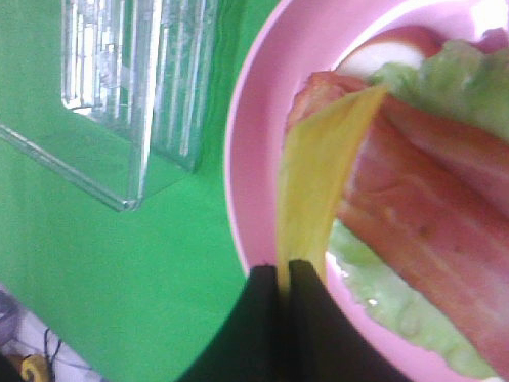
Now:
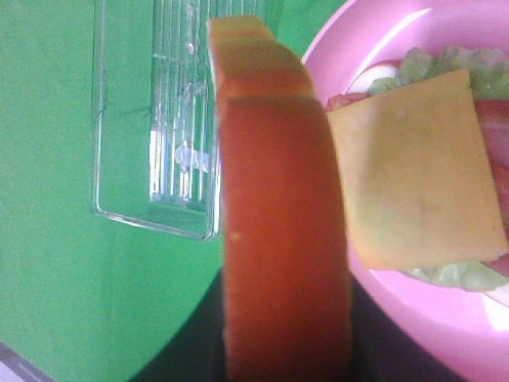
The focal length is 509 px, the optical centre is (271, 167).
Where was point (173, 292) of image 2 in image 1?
[94, 219]
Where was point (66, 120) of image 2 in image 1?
out of view
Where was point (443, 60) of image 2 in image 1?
[501, 75]
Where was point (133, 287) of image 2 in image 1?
[47, 197]
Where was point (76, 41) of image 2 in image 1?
out of view
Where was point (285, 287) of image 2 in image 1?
moved
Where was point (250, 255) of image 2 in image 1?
moved
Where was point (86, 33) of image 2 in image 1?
out of view
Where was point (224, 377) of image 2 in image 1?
on the gripper
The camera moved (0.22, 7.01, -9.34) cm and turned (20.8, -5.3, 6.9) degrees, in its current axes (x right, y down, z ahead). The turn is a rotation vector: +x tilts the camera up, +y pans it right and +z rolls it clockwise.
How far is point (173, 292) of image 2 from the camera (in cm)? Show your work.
Same point in image 1: (94, 219)
Lens distortion: small
Without the rotation = (94, 219) rotated by (-20.8, 5.3, -6.9) degrees = (148, 438)
Parallax in y = 438 − 292 = 146 px
Pixels from centre = 438 − 167 = 271 px
Depth = (focal length × move down − pixels from centre × move ahead) / parallax = (509 × 7.01 − 271 × (-9.34)) / 146 = (3568.09 − (-2531.14)) / 146 = 6099.23 / 146 = 41.8 cm
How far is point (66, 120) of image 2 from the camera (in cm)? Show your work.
Same point in image 1: out of view, so can't triangulate
Depth by eye ≈ 51.1 cm
